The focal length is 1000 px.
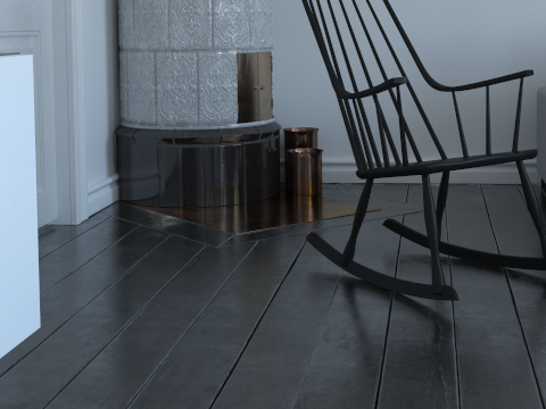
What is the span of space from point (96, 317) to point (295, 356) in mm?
646

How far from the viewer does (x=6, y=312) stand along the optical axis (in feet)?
7.05

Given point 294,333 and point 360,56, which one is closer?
point 294,333

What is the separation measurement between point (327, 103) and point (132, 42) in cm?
104

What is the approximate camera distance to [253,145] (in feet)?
14.6

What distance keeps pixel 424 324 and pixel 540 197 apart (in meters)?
2.00

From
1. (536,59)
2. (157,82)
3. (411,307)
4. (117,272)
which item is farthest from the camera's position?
(536,59)

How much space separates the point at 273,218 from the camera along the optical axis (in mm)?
4105

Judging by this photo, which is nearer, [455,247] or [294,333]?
[294,333]

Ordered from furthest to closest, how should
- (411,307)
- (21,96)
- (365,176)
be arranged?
(365,176) → (411,307) → (21,96)

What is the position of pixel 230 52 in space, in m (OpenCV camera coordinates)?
(-0.19, -0.66, 4.33)

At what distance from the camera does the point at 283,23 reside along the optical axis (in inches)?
192

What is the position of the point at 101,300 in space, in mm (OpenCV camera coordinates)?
(-489, 271, 2983)

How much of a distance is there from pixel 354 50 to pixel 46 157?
1654mm

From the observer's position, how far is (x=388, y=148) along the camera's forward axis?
491 centimetres

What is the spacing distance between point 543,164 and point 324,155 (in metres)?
1.11

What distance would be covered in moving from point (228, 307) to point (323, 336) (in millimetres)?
382

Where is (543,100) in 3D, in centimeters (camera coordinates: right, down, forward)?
(119, -46, 434)

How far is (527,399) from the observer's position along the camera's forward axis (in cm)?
214

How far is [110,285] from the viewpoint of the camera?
316 cm

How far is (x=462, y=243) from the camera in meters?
3.59

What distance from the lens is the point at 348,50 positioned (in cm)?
485

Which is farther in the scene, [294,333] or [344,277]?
[344,277]
